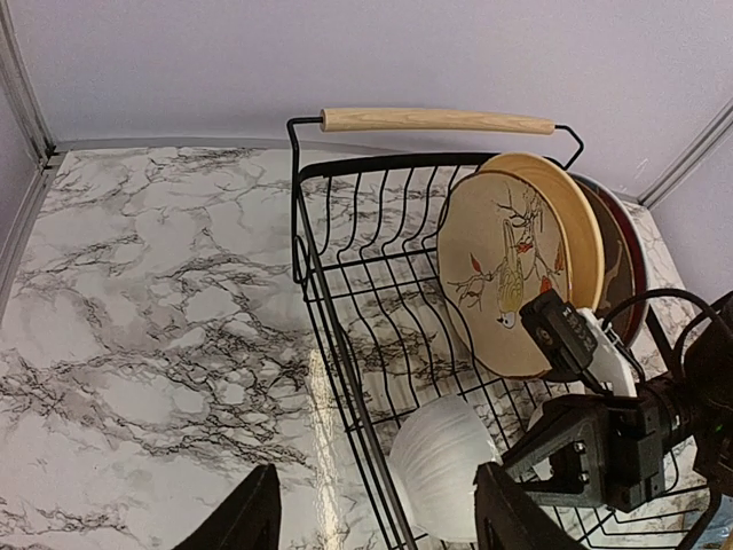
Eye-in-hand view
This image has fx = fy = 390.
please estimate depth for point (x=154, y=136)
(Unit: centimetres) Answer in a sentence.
The distance between the lens and point (x=154, y=136) is 48.6 cm.

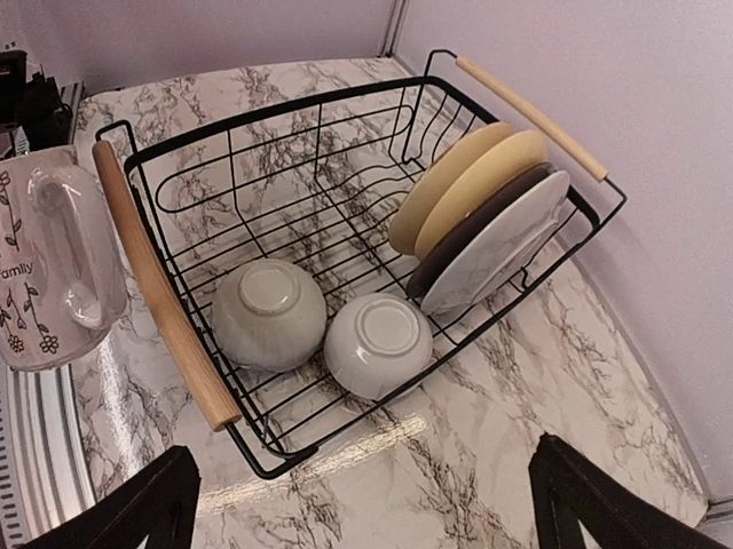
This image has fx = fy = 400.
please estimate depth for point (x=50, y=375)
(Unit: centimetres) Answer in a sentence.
The distance between the lens and point (x=50, y=375) is 33.0 cm.

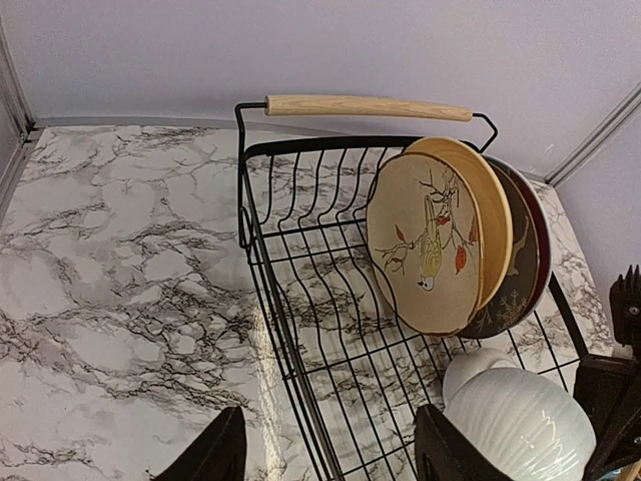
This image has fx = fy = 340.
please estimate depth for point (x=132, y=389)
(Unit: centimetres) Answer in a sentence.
The distance between the lens and point (x=132, y=389) is 29.5 cm.

